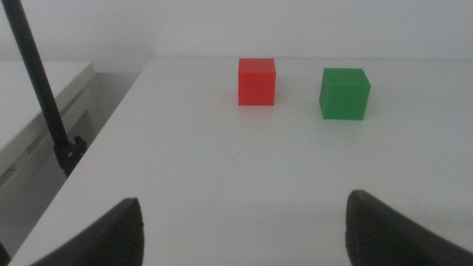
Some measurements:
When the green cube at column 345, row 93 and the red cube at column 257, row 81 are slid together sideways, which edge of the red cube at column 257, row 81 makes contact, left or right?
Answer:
right
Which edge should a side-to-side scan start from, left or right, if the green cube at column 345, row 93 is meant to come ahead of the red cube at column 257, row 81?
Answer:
right
